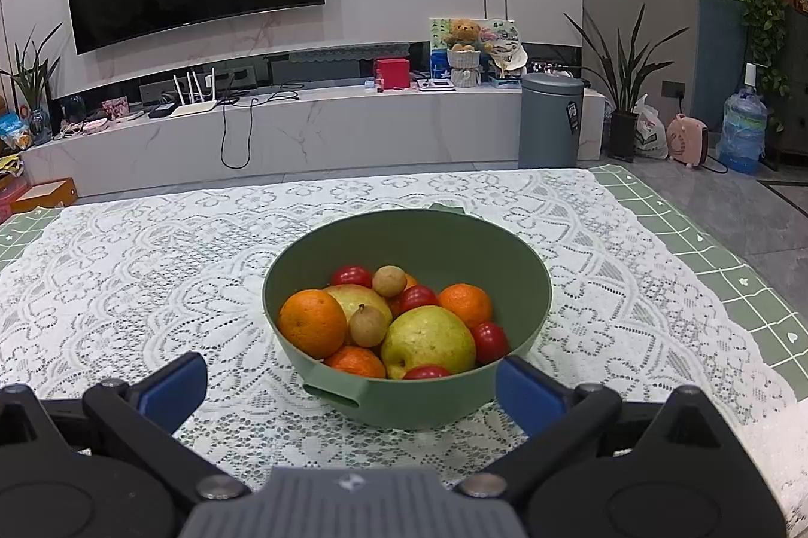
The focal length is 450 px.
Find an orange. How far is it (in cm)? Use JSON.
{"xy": [311, 319], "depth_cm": 27.7}
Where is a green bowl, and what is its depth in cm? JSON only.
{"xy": [444, 246], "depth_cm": 38.3}
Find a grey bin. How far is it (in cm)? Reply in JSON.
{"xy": [550, 112], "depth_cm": 150.1}
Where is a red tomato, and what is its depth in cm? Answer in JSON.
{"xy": [351, 273], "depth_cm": 37.2}
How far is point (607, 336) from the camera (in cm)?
33.9
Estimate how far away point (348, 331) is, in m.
0.294
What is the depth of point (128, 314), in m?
0.422
